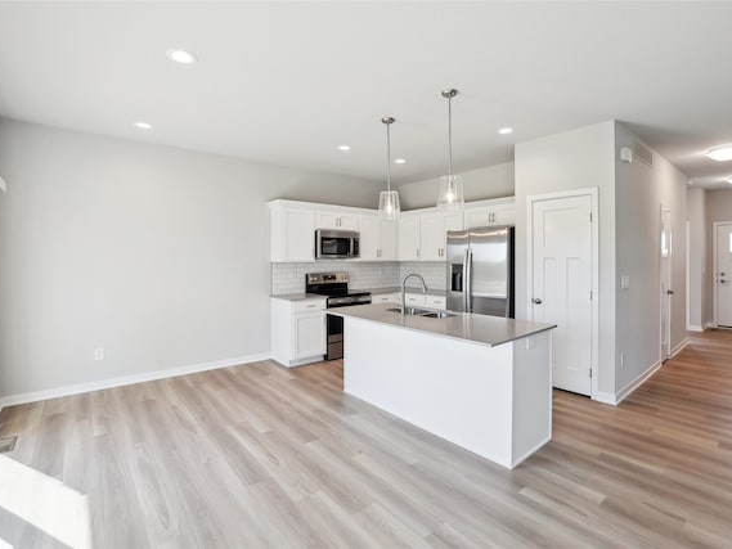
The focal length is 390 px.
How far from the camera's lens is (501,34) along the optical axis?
223cm

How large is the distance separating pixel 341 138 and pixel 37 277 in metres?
3.29

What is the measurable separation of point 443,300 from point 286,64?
3.67 metres

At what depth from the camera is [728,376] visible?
4.47 metres

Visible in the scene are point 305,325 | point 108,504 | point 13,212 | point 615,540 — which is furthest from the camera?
point 305,325

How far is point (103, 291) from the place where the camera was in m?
4.18

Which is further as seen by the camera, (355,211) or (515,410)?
(355,211)

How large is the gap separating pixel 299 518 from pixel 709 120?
184 inches

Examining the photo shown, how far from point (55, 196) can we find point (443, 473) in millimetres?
4347

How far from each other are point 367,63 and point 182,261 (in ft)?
10.7

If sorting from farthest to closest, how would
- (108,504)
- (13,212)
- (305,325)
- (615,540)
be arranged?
1. (305,325)
2. (13,212)
3. (108,504)
4. (615,540)

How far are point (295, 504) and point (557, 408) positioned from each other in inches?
101

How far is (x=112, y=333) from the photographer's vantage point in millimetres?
4245

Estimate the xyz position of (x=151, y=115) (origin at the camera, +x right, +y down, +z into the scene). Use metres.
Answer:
(-1.93, -1.43, 3.55)

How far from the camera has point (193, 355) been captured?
15.7ft

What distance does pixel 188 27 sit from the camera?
87.2 inches

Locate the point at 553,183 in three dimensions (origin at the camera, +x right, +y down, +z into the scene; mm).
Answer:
(1937, -942, 4014)

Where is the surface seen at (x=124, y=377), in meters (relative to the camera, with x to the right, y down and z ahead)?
(-2.63, 1.12, 4.31)

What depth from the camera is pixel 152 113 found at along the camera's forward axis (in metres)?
3.52

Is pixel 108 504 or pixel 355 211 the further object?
pixel 355 211

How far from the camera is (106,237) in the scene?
419 centimetres

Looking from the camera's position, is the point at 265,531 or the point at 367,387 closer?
the point at 265,531

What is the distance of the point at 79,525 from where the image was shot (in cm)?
206
